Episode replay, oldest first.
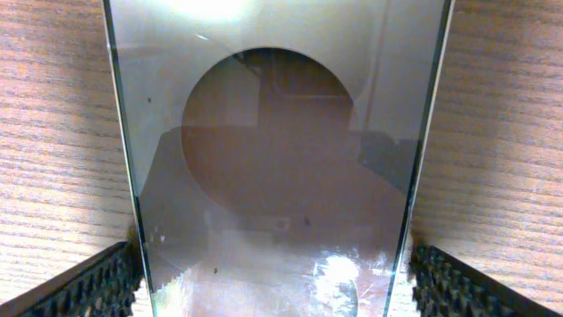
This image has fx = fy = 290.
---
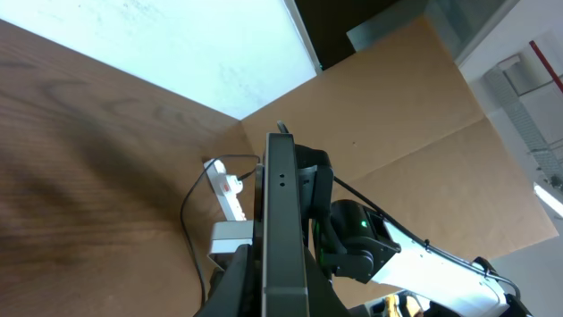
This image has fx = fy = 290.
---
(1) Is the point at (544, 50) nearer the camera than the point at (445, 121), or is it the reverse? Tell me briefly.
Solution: The point at (445, 121), by the look of it.
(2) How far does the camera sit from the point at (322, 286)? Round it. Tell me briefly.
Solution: I'd say 0.07 metres.
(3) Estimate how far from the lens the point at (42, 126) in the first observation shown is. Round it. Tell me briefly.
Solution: I'd say 0.08 metres.
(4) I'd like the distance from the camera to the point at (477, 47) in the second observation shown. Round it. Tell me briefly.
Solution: Approximately 2.49 metres.
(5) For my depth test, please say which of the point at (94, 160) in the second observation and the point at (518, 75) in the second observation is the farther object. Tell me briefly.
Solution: The point at (518, 75) in the second observation is further away.
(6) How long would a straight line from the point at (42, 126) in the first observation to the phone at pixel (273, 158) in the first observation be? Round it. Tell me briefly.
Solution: Straight line: 0.07 metres.
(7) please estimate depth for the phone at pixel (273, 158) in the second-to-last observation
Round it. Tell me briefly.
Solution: About 0.08 metres.
